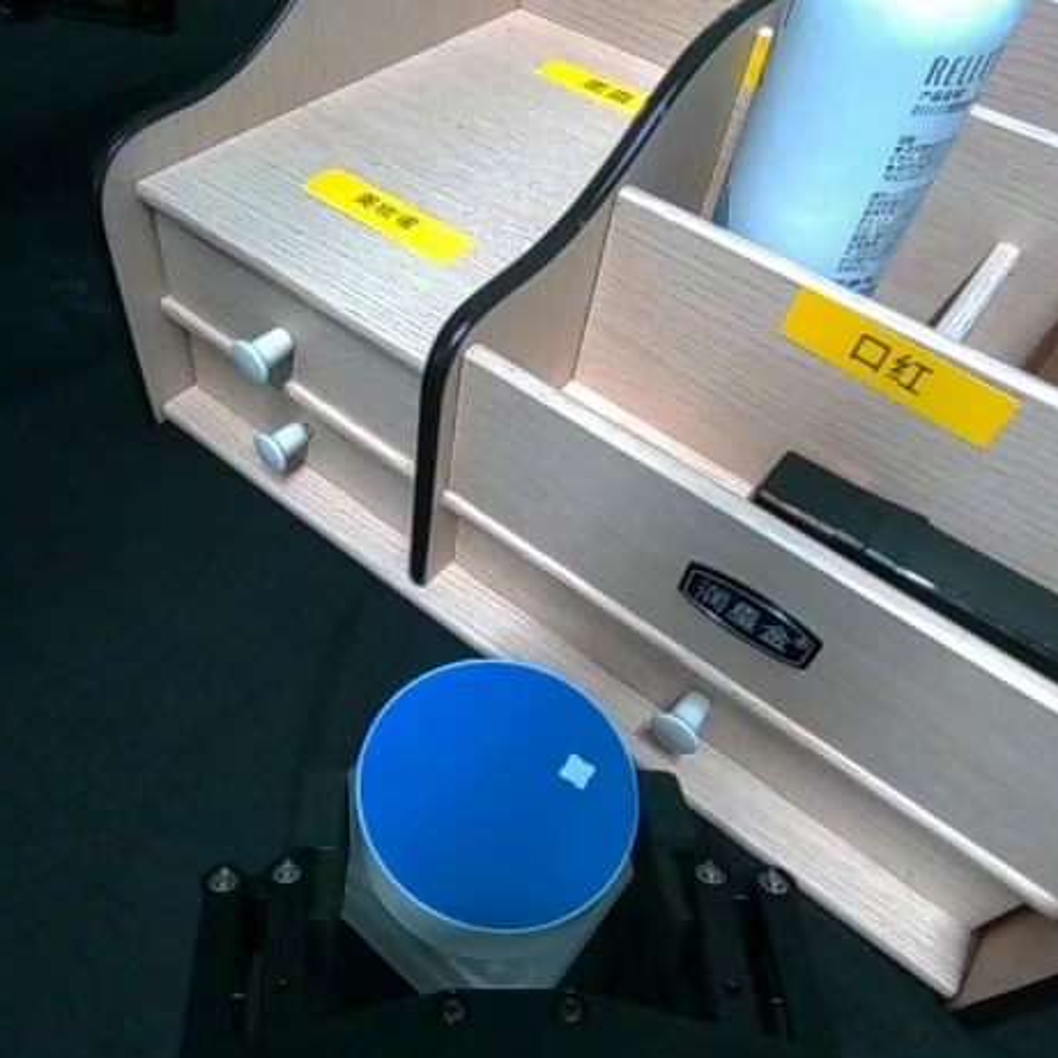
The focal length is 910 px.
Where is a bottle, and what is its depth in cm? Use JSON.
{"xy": [886, 49], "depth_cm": 17.0}
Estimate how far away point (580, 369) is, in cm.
25.3
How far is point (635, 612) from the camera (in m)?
0.21
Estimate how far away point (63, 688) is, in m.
0.24
